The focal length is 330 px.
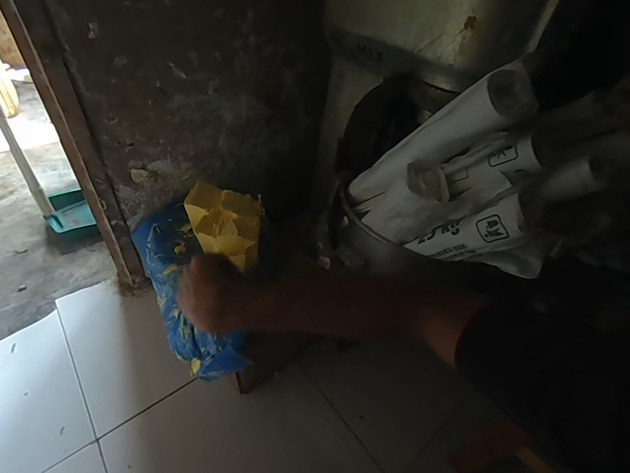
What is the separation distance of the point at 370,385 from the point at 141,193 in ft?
2.16

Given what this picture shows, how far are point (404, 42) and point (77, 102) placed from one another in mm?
568

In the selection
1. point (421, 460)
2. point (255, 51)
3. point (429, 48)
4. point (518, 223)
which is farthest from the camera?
point (255, 51)

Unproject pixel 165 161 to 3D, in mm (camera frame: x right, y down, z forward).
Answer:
(-334, -167, 733)

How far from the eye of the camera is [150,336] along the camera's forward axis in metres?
0.78

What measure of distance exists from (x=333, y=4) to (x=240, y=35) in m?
0.22

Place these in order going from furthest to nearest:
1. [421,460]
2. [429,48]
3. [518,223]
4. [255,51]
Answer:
[255,51]
[421,460]
[429,48]
[518,223]

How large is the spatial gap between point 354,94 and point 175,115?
1.248 ft

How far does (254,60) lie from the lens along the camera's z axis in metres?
0.75

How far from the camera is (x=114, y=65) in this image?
1.936 ft

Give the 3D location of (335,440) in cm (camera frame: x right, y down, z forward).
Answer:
(4.2, 41.2, 66.1)

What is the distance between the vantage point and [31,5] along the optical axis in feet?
1.61

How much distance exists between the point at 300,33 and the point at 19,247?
3.371 ft

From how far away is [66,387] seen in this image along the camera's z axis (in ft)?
2.21

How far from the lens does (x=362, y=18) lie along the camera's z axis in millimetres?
553

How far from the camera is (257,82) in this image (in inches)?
30.40

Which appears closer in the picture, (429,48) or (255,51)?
(429,48)

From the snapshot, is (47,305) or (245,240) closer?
(245,240)

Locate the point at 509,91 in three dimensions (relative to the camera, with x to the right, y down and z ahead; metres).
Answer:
(0.205, -0.153, 0.346)

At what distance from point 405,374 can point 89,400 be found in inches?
25.48

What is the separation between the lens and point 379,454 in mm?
677

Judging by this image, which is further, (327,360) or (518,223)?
(327,360)

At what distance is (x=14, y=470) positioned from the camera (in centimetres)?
57.0
